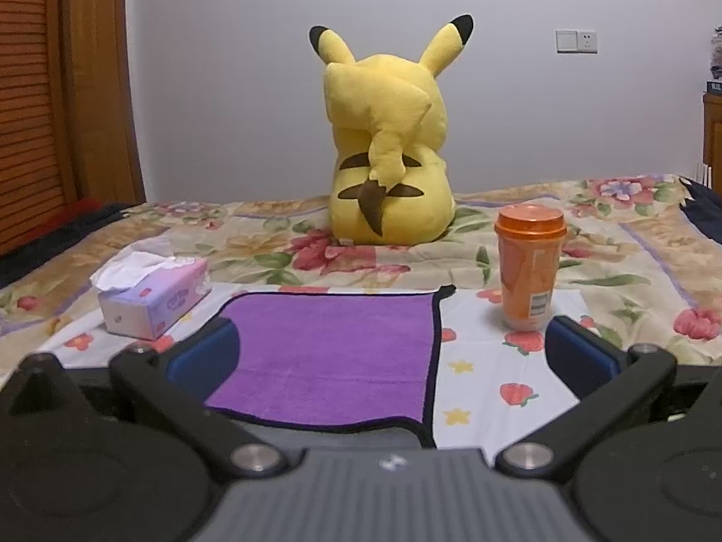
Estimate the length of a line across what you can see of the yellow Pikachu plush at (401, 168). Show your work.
Actual size: about 35.4 cm
Endpoints: (393, 56), (407, 244)
Size in pixels = sqrt((407 - 393)^2 + (244 - 56)^2) = 189 px
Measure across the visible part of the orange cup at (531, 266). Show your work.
Actual size: about 6.4 cm
Endpoints: (500, 269), (558, 264)
Size in pixels = sqrt((558 - 500)^2 + (269 - 264)^2) = 58 px
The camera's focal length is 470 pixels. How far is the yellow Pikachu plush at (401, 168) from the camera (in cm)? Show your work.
Distance = focal length * actual size / size in pixels = 470 * 35.4 / 189 = 88.0 cm
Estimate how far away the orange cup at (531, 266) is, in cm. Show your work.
Distance = focal length * actual size / size in pixels = 470 * 6.4 / 58 = 51.9 cm
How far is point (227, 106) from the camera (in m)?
1.867
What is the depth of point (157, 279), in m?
0.547
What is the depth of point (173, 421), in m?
0.062
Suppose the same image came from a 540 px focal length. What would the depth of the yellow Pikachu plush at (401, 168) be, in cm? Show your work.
Distance = focal length * actual size / size in pixels = 540 * 35.4 / 189 = 101.1 cm
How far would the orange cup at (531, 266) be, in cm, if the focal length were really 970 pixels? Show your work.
Distance = focal length * actual size / size in pixels = 970 * 6.4 / 58 = 107.0 cm
